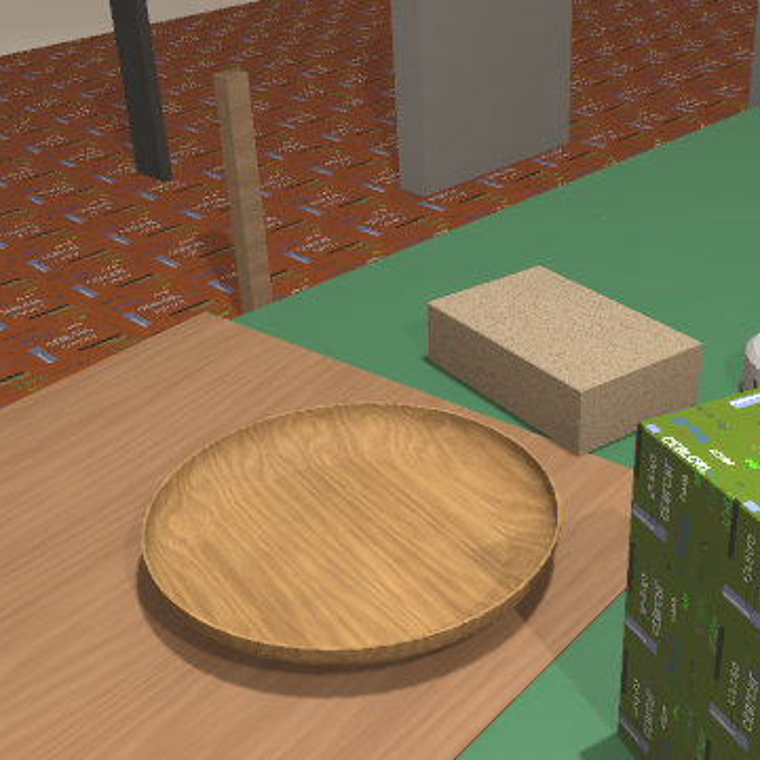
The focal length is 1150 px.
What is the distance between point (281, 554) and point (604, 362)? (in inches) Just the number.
9.2
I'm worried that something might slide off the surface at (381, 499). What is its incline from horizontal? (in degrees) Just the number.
0
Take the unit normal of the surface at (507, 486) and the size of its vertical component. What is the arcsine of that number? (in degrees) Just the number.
62
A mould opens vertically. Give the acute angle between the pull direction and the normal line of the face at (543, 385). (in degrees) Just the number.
89
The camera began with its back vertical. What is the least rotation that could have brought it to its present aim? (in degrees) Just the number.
29
